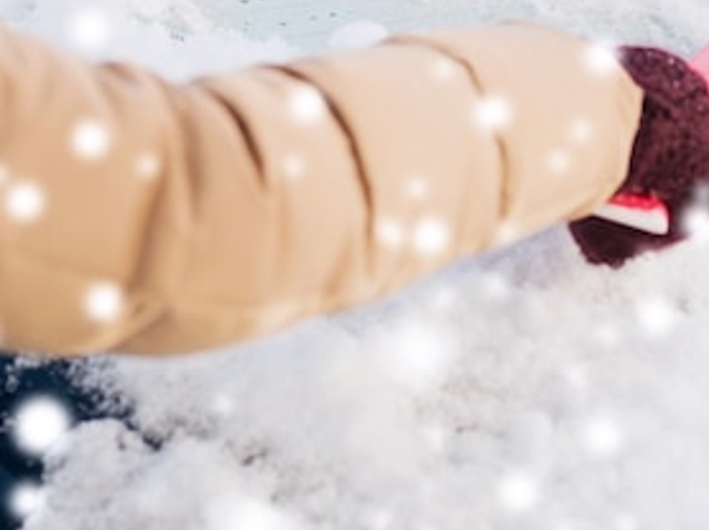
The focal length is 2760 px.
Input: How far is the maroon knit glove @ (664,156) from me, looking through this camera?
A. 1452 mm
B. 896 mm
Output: A
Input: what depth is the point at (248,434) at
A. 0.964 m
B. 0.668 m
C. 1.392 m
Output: C
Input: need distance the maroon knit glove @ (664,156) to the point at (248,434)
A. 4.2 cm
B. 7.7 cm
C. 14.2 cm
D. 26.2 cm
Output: D
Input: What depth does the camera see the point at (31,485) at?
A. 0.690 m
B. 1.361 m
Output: B
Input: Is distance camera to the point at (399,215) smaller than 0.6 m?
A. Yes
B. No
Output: B
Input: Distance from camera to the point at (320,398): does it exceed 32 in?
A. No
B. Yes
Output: B
